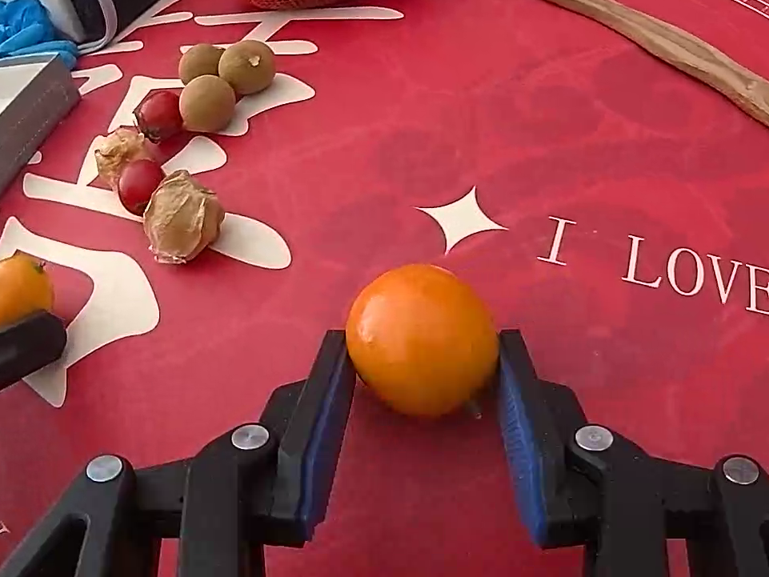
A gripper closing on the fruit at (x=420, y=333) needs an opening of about 1.3 in.
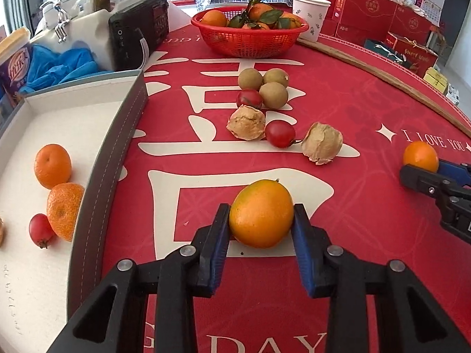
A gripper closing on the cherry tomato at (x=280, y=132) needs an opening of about 0.9 in.
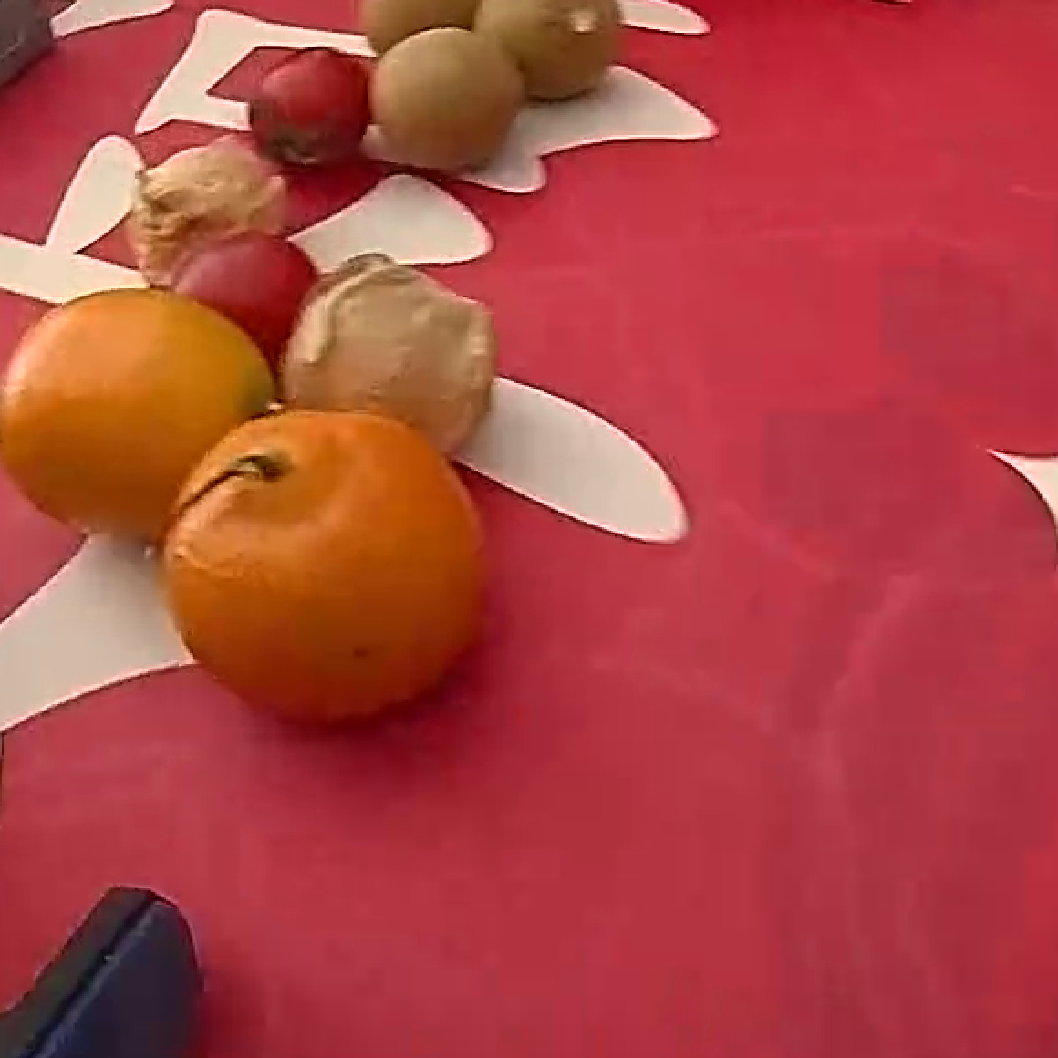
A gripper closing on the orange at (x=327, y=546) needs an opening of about 1.3 in.
